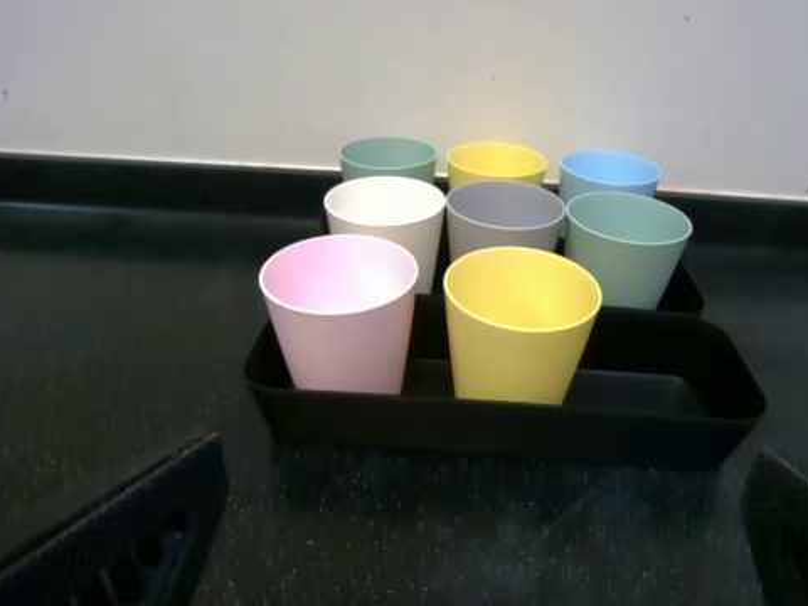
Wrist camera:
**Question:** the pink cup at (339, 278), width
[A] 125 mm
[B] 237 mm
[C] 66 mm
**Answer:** [C] 66 mm

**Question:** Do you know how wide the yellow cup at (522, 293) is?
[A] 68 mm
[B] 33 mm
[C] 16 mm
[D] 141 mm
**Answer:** [A] 68 mm

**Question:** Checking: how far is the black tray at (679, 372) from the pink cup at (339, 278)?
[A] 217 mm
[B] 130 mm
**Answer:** [A] 217 mm

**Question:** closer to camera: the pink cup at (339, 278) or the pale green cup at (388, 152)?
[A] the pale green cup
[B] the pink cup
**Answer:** [B] the pink cup

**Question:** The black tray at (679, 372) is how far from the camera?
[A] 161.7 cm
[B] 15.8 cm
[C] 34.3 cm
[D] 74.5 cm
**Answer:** [C] 34.3 cm

